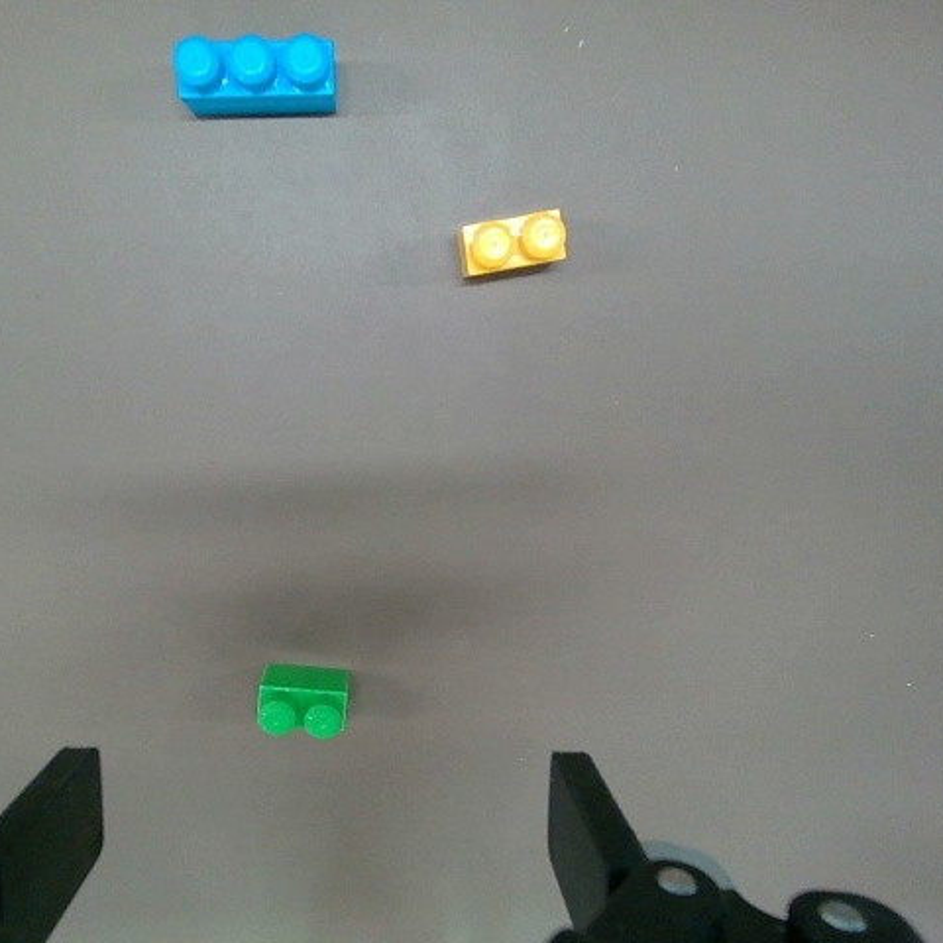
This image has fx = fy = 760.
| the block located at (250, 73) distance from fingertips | 16.5 inches |
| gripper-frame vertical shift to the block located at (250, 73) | 10.9 inches up |
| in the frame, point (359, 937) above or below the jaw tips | below |
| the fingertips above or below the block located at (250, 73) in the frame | below |
